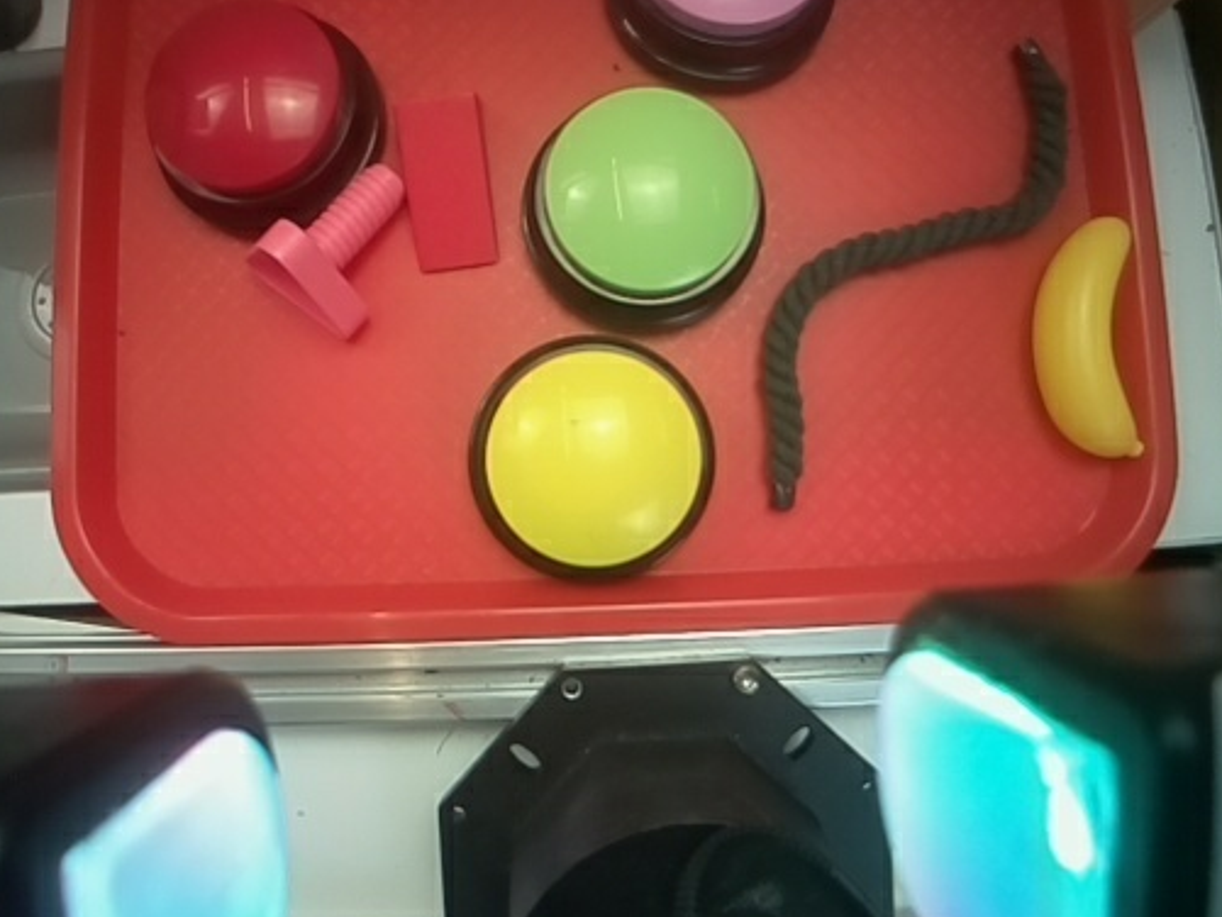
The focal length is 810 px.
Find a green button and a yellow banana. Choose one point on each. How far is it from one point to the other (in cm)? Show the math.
Green button: pixel (654, 196), depth: about 27.2 cm
Yellow banana: pixel (1089, 337), depth: about 27.8 cm
Gap across the image: about 16.2 cm
Depth gap = 27.8 - 27.2 = 0.6 cm
Total distance = sqrt(gap across the image^2 + depth gap^2) = sqrt(16.2^2 + 0.6^2) = 16.2 cm
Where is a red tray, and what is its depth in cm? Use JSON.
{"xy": [291, 520], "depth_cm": 29.5}
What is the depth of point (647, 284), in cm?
27.5
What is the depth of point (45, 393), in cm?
29.9
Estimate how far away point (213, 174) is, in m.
0.283
